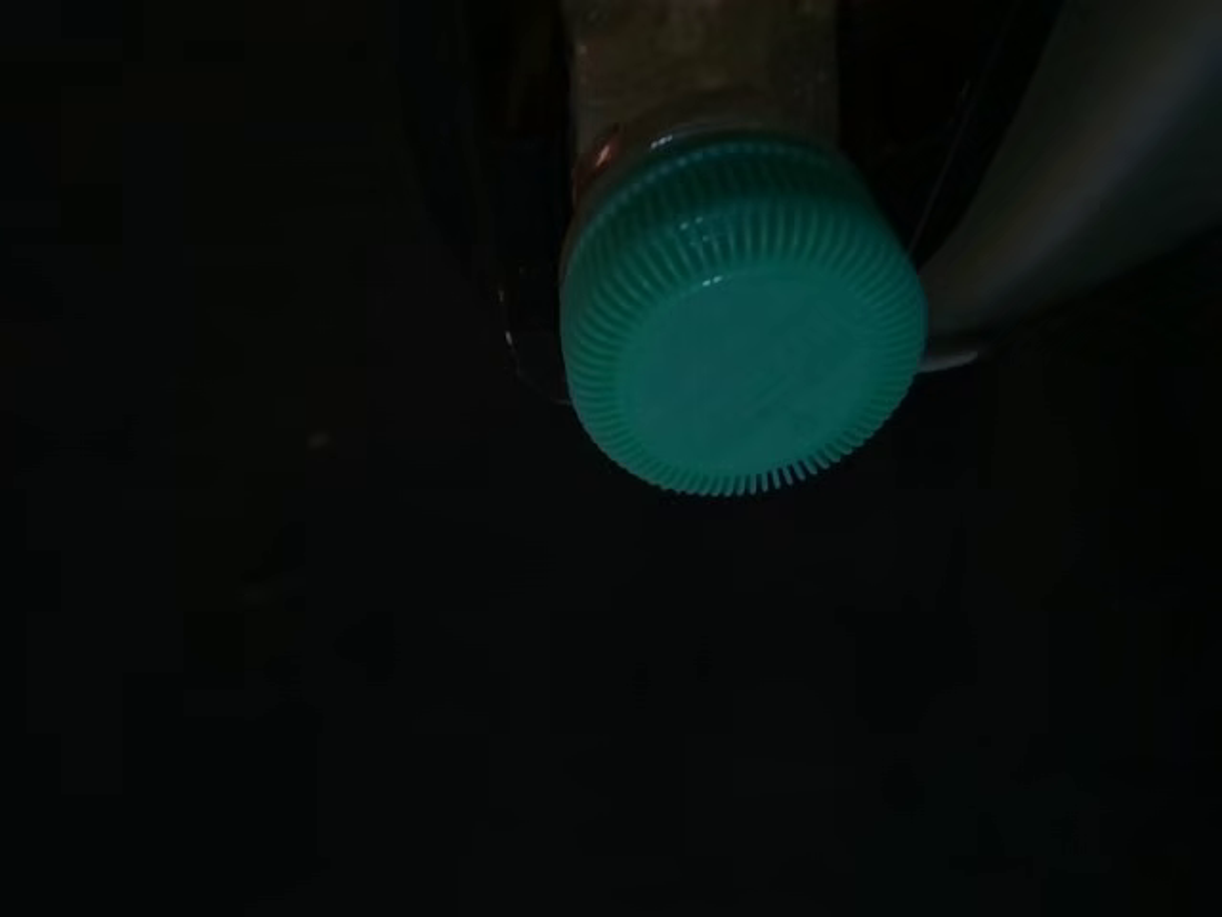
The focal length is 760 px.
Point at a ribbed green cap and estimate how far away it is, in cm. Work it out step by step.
Pixel: (745, 304)
Edge pixels: (562, 315), (925, 315)
Span in the image = 925 - 562 = 363 px
Physical span ≈ 3.4 cm
Distance = focal length · physical span / span in the image = 760 · 3.4 / 363 = 7.1 cm
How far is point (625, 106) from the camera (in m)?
0.070
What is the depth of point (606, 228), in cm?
6.6
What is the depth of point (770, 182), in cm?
6.2
